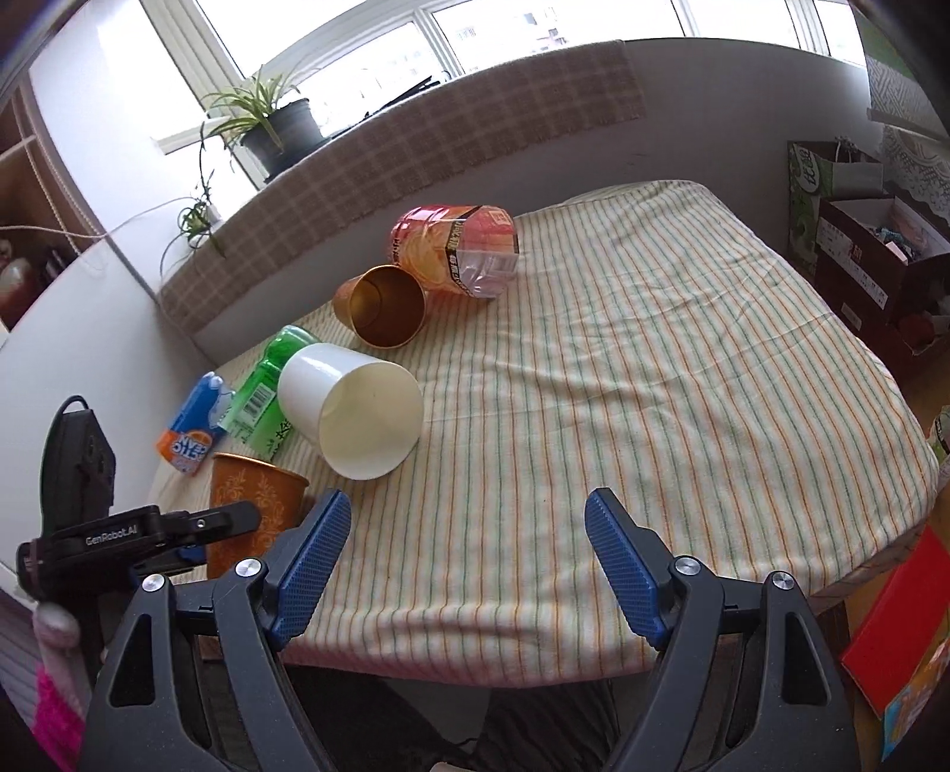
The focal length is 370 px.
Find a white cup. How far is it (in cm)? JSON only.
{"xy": [357, 405], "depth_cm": 20.1}
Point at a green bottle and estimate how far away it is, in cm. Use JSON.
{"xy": [255, 419], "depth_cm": 26.7}
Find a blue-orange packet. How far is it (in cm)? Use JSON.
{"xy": [193, 432], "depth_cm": 33.2}
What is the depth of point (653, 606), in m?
0.062
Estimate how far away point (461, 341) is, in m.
0.282
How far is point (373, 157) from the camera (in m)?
0.408
